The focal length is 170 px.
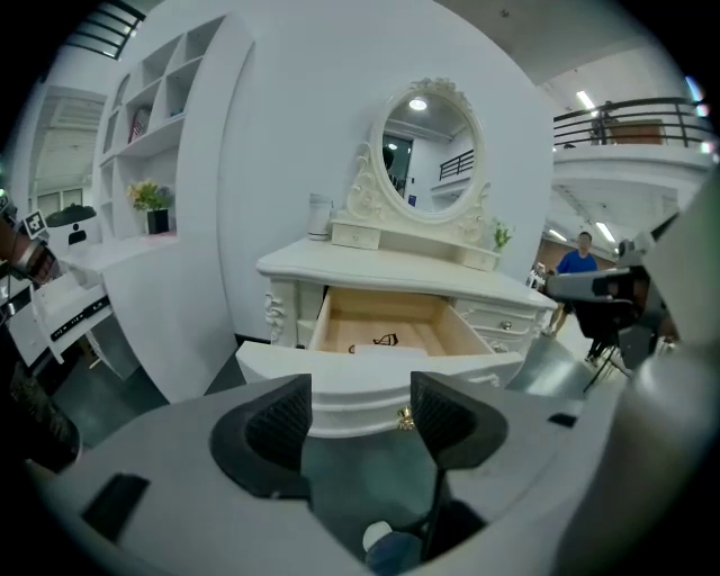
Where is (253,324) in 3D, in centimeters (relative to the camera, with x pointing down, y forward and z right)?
(21.8, 91.2, -66.0)

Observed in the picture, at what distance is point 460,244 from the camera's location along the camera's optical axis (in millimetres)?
623

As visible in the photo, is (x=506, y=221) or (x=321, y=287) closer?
(x=321, y=287)

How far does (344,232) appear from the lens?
23.09 inches

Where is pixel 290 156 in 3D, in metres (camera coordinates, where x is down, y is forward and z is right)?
(-0.571, 0.588, -0.309)

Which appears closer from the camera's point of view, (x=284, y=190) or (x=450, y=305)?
(x=450, y=305)

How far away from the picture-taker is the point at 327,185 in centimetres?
64.8

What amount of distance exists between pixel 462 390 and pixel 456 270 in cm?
57.4

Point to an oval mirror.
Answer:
(422, 140)

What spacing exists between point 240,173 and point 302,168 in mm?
311

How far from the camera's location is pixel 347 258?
17.91 inches

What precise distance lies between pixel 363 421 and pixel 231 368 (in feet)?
3.57

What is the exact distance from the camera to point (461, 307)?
41.5 centimetres

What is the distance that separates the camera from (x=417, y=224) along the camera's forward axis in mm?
696

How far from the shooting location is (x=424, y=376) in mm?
82

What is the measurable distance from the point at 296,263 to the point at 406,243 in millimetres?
506

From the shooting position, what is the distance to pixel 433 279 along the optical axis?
0.39m
